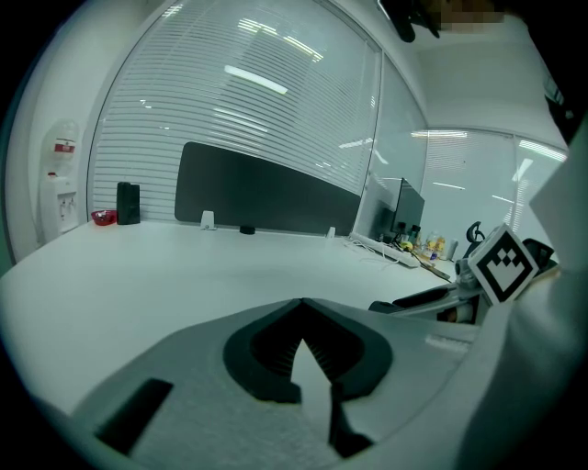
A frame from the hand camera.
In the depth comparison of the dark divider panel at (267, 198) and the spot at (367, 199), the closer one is the dark divider panel at (267, 198).
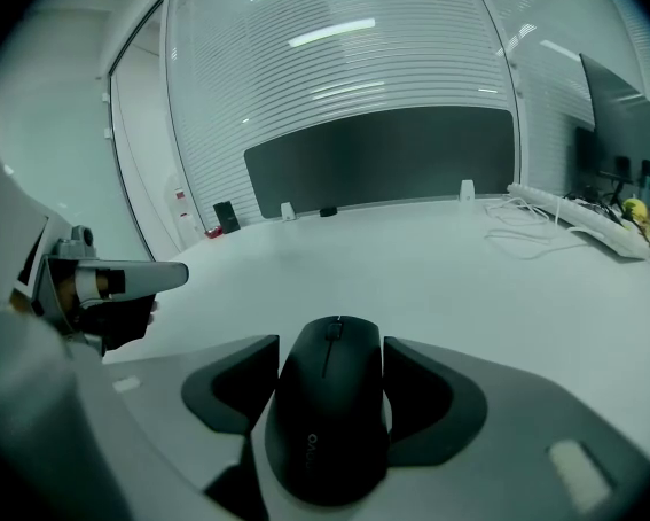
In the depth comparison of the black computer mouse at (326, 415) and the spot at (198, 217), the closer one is the black computer mouse at (326, 415).
